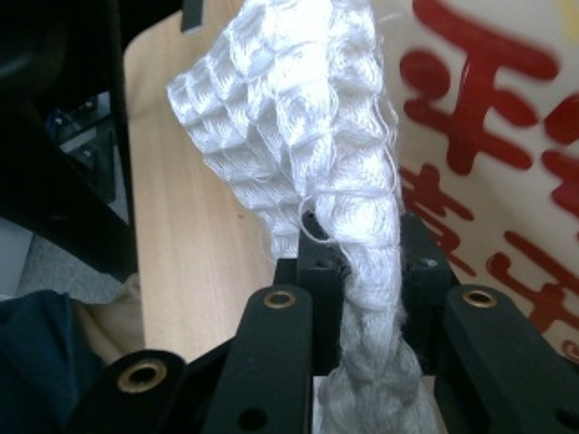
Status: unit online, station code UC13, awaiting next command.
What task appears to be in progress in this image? The gripper appears to be grasping and handling a piece of fabric above a table.
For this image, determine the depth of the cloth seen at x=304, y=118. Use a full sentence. The camera is separated from the cloth seen at x=304, y=118 by 8.1 cm.
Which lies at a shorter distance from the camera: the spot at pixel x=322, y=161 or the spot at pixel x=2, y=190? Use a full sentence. Depth-wise, of the spot at pixel x=322, y=161 and the spot at pixel x=2, y=190, the nearer is the spot at pixel x=322, y=161.
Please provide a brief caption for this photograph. Robot gripper holding a white textured cloth
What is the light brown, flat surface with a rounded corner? A wooden tabletop
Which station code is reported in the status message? UC13
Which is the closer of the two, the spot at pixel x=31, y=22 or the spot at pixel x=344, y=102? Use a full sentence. In the comparison between the spot at pixel x=31, y=22 and the spot at pixel x=344, y=102, the closer to the camera is the spot at pixel x=344, y=102.
